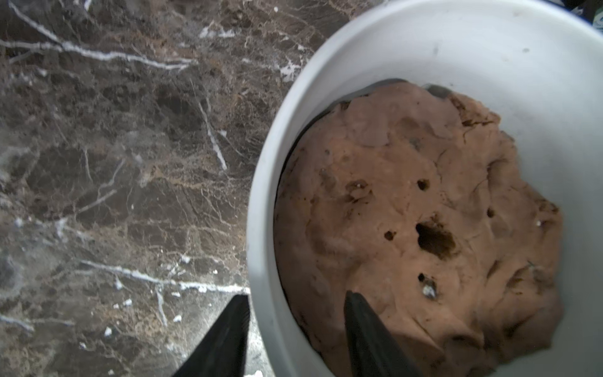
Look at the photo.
How much extra depth does the surface at column 129, row 17 have over the surface at column 424, row 110 (mm)?

130 mm

